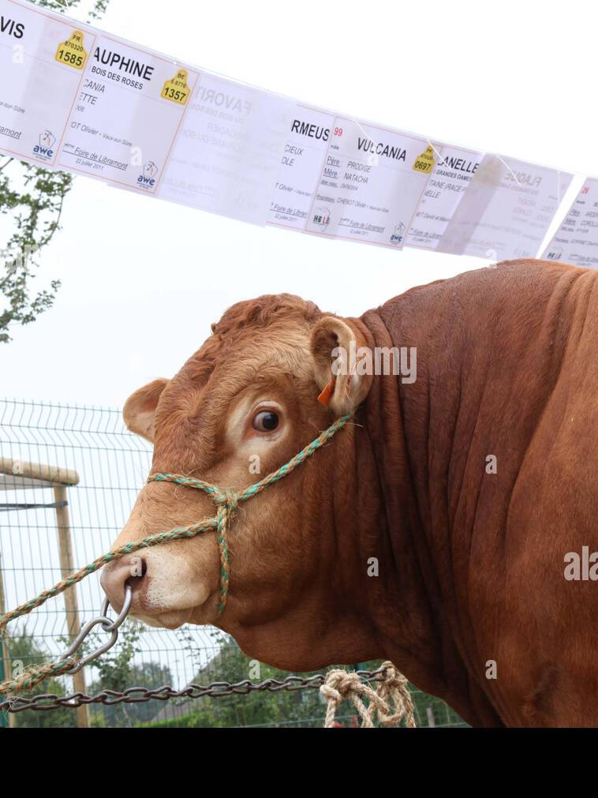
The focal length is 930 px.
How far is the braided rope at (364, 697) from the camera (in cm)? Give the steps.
Opposite edges: (320, 693), (410, 693)
Actual span ≈ 32.6 cm
Apparent span = 410 - 320 = 90 px
Depth = focal length × actual span / apparent span = 930 × 32.6 / 90 = 336.9 cm
